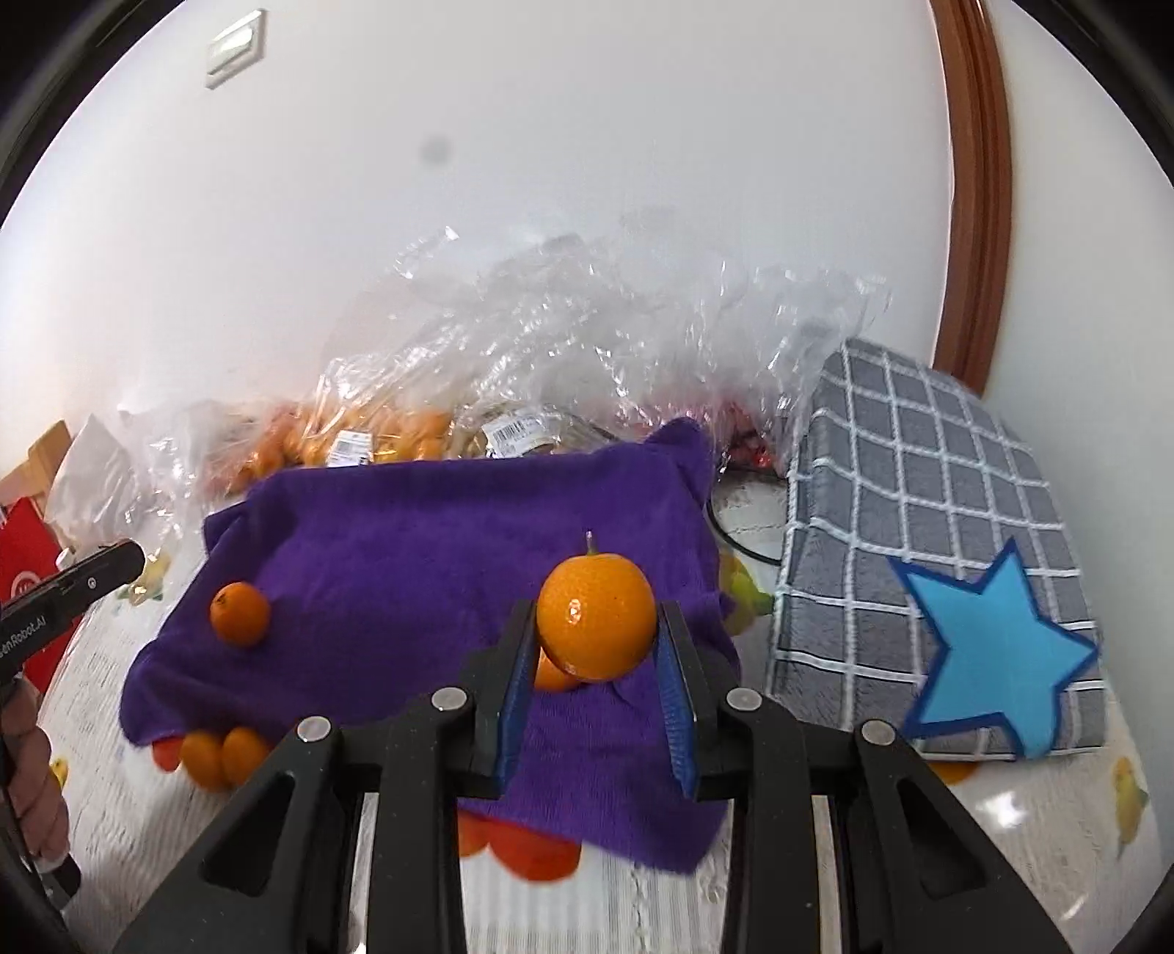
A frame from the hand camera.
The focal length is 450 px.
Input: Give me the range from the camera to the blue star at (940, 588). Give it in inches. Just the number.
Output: 7.9
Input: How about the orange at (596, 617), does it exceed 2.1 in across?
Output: No
